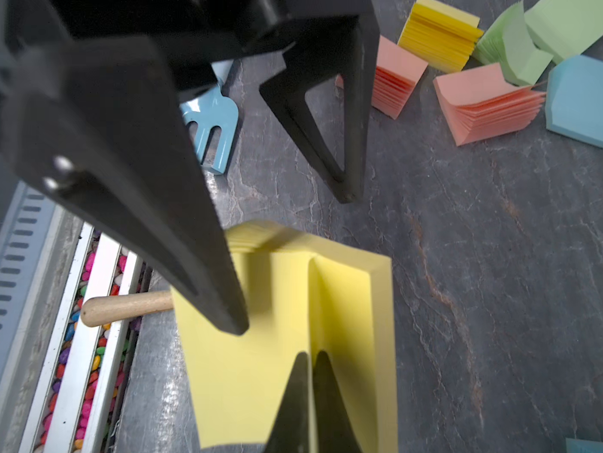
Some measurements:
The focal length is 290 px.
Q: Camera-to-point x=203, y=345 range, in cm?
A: 11.7 cm
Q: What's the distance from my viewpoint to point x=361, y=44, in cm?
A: 11.8 cm
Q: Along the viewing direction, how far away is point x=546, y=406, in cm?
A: 25.1 cm
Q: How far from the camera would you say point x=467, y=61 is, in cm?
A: 32.0 cm
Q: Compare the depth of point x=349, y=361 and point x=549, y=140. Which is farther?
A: Point x=549, y=140
